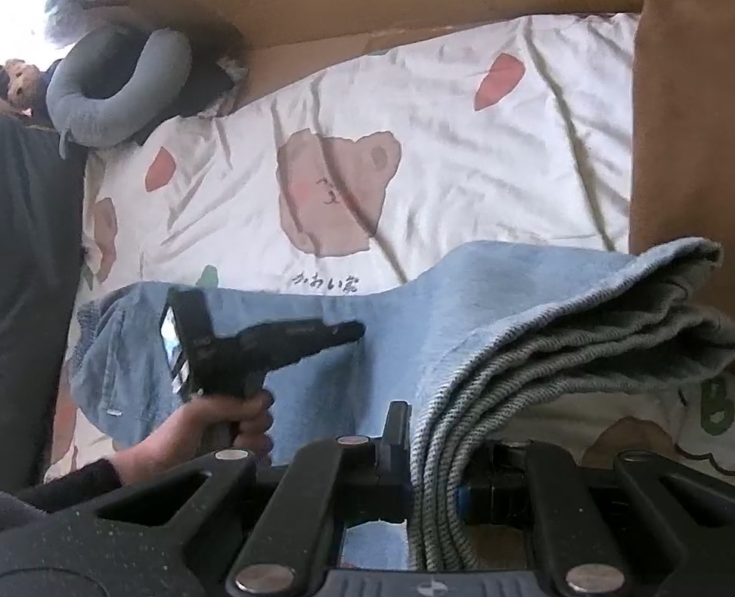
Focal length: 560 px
The point at <254, 267> lies at roughly 0.737 m from the camera.
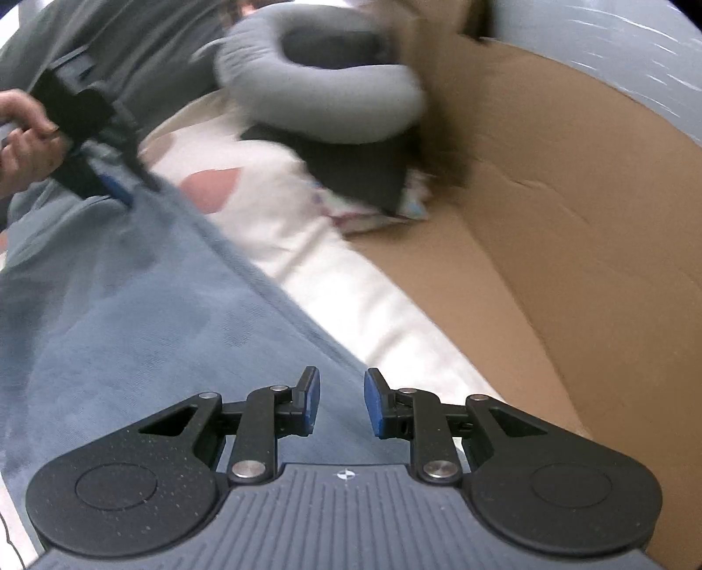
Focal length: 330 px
The point at <475, 376> lies at roughly 0.215 m from the camera.
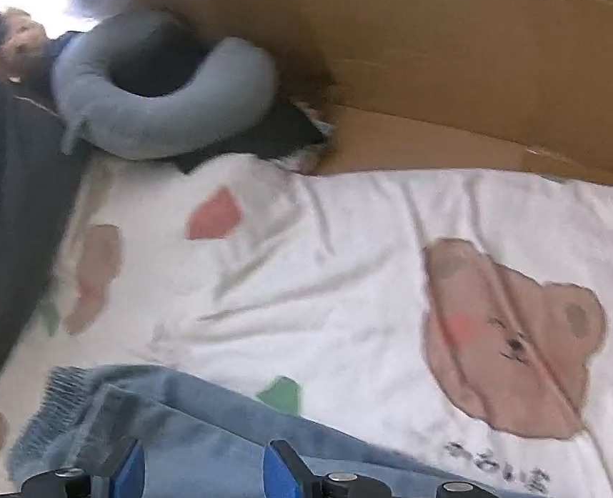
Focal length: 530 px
The point at <508, 224> lies at roughly 0.569 m from the camera.
